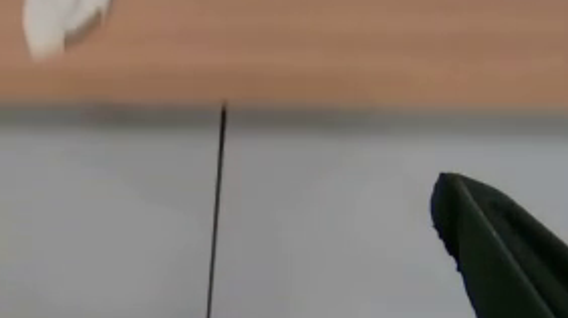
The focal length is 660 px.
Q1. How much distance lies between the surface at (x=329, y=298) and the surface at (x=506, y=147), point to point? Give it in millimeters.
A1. roughly 139 millimeters

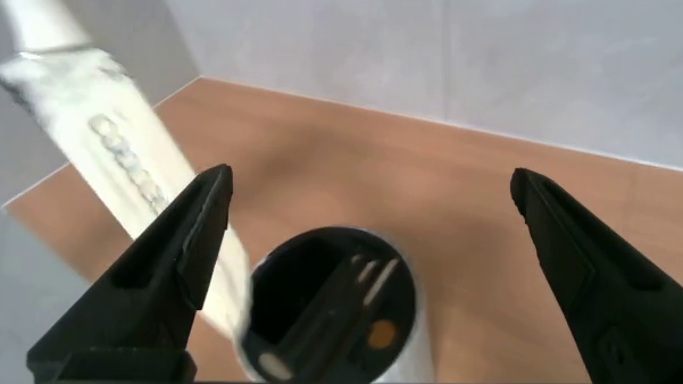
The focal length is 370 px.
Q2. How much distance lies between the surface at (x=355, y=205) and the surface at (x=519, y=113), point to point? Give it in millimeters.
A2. roughly 316 millimeters

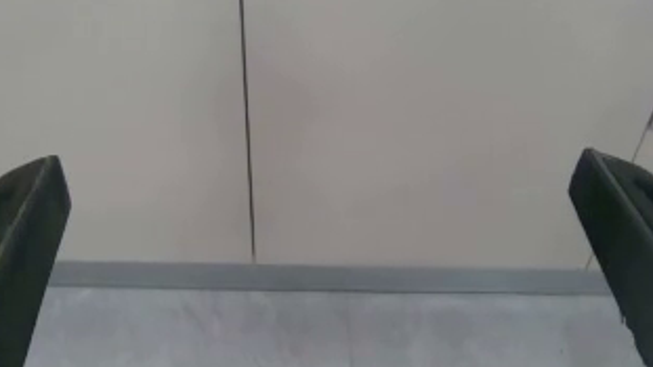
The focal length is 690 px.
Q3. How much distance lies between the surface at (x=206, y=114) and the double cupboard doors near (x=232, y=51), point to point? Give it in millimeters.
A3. roughly 83 millimeters

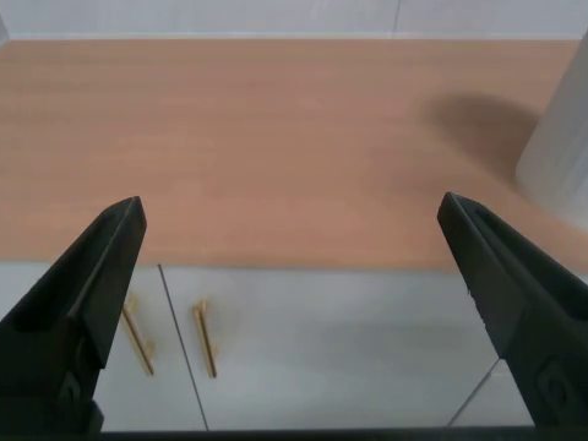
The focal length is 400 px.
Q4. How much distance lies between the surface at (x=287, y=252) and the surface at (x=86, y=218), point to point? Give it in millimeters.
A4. roughly 205 millimeters

